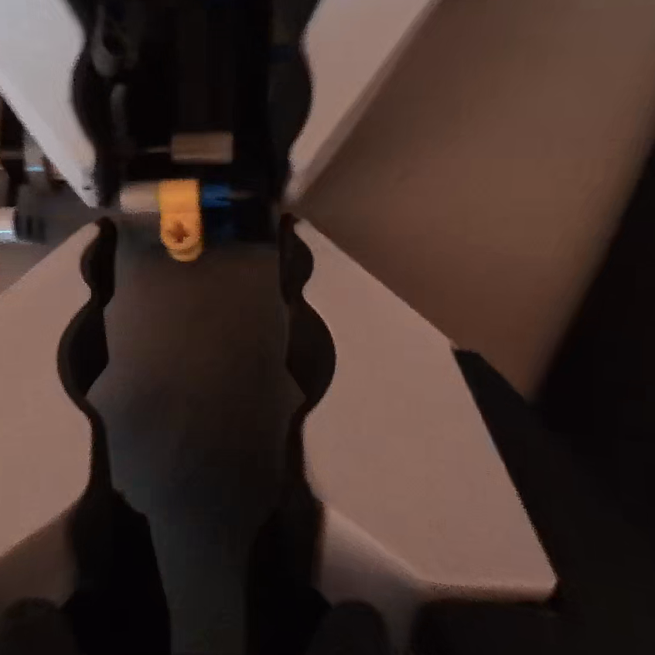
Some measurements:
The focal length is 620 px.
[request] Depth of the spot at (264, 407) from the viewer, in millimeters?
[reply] approx. 148 millimeters
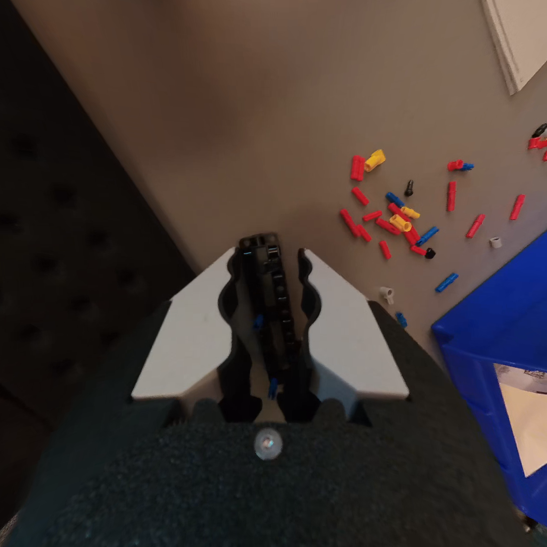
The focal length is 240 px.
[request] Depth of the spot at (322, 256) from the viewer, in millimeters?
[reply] approx. 176 millimeters
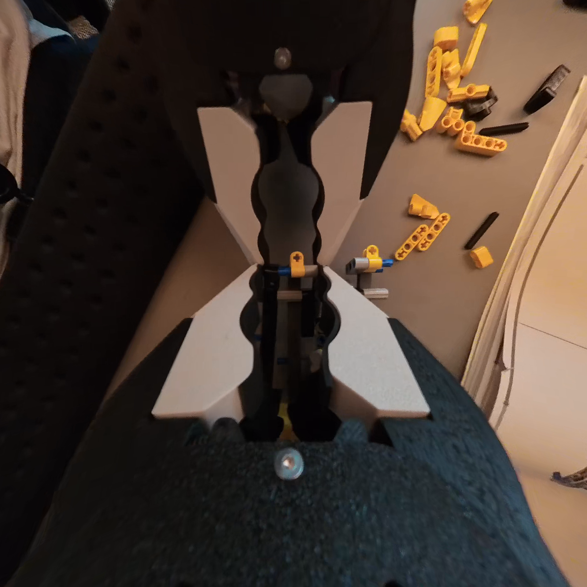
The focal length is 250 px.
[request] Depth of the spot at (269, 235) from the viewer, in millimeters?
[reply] approx. 189 millimeters
